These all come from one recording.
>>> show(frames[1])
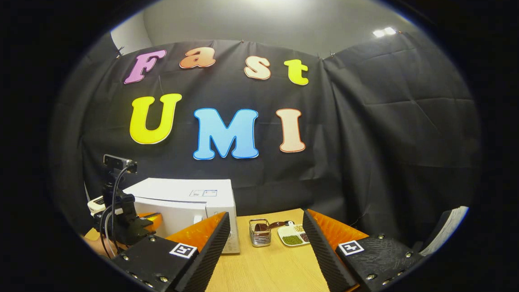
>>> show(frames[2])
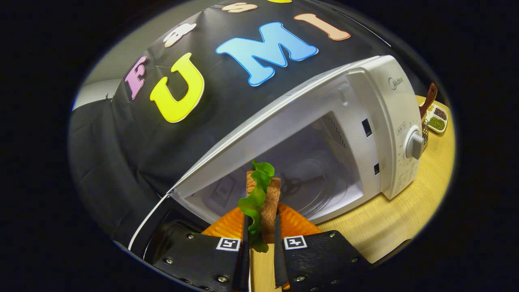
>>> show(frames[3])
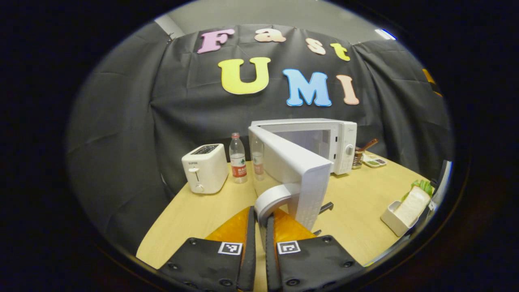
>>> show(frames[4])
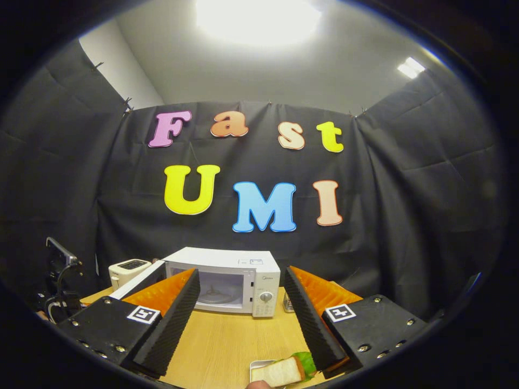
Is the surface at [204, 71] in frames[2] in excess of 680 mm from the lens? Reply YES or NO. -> NO
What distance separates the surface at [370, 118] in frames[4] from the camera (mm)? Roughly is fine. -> 968 mm
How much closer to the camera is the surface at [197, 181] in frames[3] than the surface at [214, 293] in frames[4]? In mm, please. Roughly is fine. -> 98 mm
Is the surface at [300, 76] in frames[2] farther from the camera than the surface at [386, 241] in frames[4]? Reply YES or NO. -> NO
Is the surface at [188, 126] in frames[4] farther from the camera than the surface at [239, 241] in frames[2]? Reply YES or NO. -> YES
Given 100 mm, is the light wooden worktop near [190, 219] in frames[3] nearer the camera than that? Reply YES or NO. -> NO
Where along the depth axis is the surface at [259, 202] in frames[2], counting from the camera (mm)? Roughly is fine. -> 113 mm
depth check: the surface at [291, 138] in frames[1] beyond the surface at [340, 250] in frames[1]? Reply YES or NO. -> YES
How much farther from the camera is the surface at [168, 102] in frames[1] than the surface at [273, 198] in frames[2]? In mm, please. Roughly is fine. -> 533 mm
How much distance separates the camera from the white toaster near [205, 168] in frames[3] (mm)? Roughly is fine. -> 439 mm
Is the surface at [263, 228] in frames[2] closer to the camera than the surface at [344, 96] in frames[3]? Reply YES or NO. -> YES
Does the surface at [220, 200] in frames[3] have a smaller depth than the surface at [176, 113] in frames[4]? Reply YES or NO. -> YES
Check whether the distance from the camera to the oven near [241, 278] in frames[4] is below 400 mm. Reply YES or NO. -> NO
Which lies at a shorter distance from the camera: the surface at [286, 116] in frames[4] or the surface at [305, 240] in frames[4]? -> the surface at [305, 240] in frames[4]
